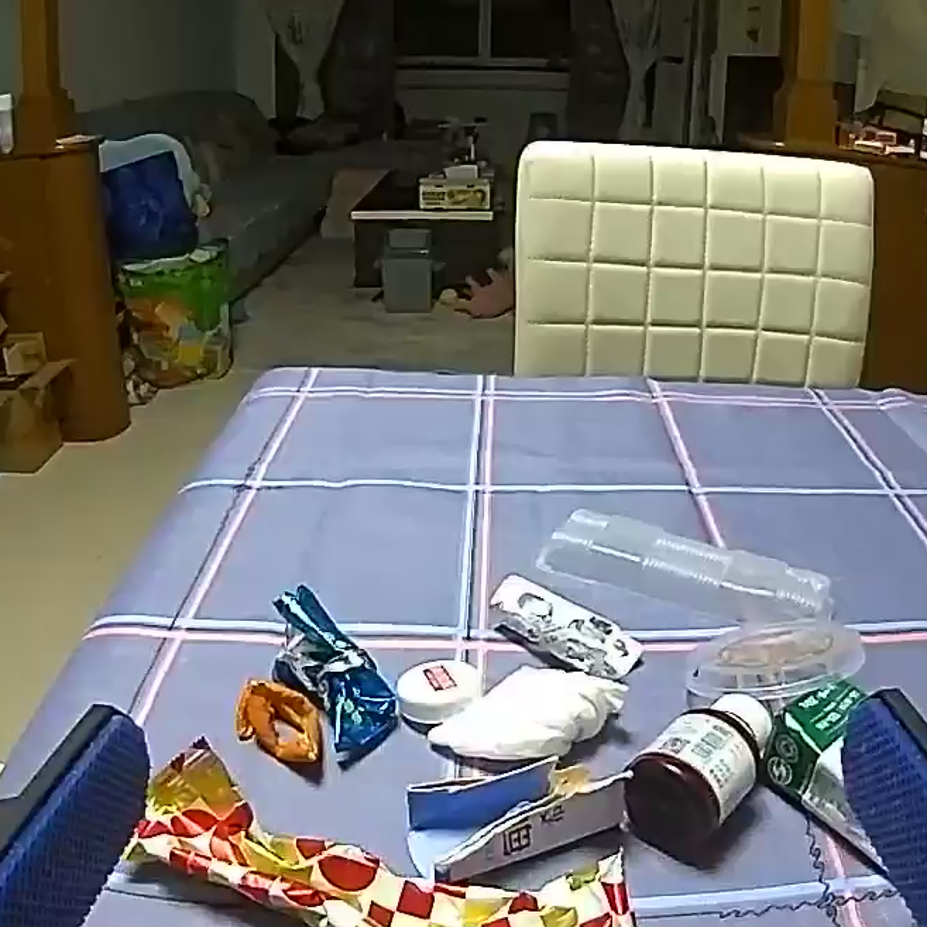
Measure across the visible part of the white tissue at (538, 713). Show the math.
True span ≈ 7.0 cm
Endpoints: (459, 713), (615, 713)
Span in pixels = 615 − 459 = 156 px
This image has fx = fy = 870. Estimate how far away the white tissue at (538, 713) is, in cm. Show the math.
Depth = focal length × true span / span in pixels = 870 × 7.0 / 156 = 39.0 cm
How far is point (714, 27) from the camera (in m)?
4.620
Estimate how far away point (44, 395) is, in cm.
221.4
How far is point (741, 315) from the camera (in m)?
0.902
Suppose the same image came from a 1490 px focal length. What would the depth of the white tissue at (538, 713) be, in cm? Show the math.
Depth = focal length × true span / span in pixels = 1490 × 7.0 / 156 = 66.9 cm
